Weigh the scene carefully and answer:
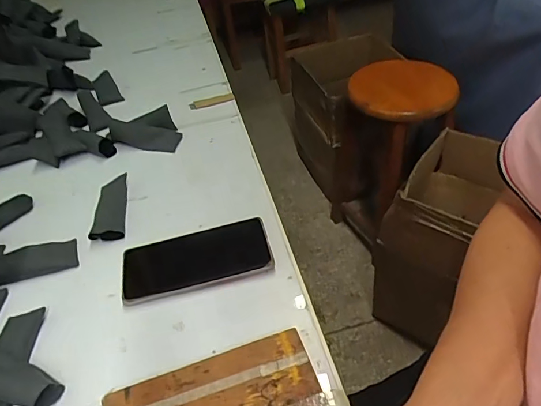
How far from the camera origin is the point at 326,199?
158.9 centimetres

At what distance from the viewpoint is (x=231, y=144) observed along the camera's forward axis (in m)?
0.64

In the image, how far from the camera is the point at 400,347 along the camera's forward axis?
1.16 meters

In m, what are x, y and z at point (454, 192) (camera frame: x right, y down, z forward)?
(0.502, -0.029, 1.156)

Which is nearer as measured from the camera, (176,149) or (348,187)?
(176,149)

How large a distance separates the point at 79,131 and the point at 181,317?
40.9 cm

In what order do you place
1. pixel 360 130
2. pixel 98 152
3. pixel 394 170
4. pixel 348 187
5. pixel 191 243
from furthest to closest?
pixel 348 187, pixel 360 130, pixel 394 170, pixel 98 152, pixel 191 243

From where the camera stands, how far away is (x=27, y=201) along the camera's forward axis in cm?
56.7

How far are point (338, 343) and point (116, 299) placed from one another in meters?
0.88

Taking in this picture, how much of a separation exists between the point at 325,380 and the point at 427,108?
869 mm

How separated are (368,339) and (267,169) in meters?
0.86

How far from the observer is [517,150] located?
31.1 cm

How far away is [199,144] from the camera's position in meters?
0.64

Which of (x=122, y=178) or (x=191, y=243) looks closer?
(x=191, y=243)

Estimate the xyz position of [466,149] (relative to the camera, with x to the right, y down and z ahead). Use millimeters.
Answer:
(485, -133, 1044)

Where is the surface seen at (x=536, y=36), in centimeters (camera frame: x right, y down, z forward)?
(55.0, -34.4, 87.4)

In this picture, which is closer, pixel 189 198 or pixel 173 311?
pixel 173 311

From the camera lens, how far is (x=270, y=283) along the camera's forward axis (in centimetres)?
44.4

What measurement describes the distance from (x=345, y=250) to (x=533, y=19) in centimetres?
82.6

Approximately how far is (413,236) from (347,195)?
601mm

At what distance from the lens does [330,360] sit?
37.8 centimetres

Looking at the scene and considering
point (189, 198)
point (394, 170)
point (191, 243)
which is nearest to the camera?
point (191, 243)

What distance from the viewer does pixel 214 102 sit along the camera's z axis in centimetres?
73.0
